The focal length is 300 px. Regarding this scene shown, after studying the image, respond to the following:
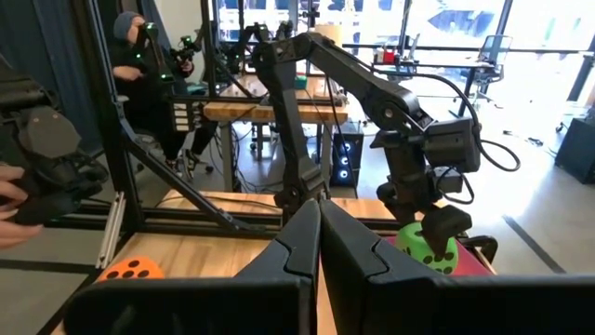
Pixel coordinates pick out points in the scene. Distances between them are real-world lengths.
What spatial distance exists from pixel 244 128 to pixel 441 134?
2956 millimetres

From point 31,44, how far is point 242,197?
2585mm

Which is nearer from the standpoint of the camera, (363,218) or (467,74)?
(363,218)

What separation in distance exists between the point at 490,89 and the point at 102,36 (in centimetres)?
517.9

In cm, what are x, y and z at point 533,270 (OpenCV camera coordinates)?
(138.1, 61.0, 173.7)

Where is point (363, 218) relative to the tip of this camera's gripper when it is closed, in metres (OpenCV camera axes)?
(0.154, 0.108, 0.613)

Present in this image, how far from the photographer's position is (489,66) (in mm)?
4119

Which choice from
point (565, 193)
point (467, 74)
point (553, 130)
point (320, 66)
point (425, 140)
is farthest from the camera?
point (467, 74)

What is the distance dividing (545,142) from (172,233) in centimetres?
415.7

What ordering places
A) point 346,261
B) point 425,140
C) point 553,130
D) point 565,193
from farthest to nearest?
point 553,130 > point 565,193 > point 425,140 > point 346,261

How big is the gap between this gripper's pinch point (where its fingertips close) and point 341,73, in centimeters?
41.2

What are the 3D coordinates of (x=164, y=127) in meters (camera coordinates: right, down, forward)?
(-0.862, -0.251, 1.987)

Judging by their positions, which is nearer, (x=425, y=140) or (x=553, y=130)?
(x=425, y=140)

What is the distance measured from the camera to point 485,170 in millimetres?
2866

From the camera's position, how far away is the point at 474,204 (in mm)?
2355

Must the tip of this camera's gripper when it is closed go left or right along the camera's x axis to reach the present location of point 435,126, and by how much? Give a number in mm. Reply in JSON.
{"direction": "right", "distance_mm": 190}

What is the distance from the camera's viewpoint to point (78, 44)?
0.51 meters

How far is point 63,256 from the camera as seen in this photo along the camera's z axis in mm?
1773

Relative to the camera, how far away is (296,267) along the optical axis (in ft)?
0.20

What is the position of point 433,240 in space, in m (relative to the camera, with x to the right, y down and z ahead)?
(0.204, 0.111, 0.442)

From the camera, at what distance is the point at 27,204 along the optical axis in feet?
1.43

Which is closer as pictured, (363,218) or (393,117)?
(393,117)

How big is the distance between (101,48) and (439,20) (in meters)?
4.57

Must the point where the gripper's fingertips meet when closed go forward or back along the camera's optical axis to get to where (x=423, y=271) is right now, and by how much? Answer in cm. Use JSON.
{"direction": "back", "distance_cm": 5.0}

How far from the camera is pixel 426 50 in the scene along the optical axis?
166.33 inches

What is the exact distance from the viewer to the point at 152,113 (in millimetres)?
1933

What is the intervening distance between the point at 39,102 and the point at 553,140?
449.5 cm
